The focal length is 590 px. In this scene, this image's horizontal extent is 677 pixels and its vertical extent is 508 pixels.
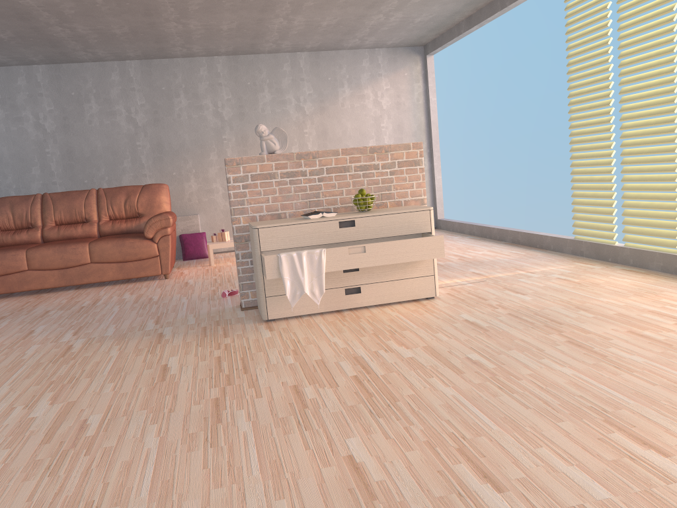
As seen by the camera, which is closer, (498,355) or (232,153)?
(498,355)

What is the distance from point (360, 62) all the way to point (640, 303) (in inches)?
213

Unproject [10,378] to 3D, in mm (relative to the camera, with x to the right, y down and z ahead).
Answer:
(-1683, 637, 3012)

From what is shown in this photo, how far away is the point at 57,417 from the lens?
2413 millimetres

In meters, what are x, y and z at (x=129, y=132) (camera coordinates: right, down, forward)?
(-2.57, -1.49, 7.22)

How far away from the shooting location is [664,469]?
161cm

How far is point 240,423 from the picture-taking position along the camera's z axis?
219 centimetres

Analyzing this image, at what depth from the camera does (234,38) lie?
650 cm

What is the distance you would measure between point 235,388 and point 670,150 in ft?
10.7

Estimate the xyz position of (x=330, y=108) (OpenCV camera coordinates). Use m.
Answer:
(-0.11, -1.92, 7.71)

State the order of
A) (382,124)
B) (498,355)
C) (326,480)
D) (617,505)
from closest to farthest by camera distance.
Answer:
1. (617,505)
2. (326,480)
3. (498,355)
4. (382,124)

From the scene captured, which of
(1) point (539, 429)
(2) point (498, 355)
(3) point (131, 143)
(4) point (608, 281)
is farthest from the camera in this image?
(3) point (131, 143)

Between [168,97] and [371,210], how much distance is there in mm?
4322

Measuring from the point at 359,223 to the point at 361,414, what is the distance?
69.0 inches

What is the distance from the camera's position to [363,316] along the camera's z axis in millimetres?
3619

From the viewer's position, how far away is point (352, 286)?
377 cm

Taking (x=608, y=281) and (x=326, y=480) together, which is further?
(x=608, y=281)

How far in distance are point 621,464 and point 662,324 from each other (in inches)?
59.5

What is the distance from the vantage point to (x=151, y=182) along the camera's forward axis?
735 cm

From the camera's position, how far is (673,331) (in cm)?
279

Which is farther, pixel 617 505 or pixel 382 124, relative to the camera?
pixel 382 124

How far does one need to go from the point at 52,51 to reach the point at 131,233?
2170 mm

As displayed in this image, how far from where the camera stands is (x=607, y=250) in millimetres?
4648
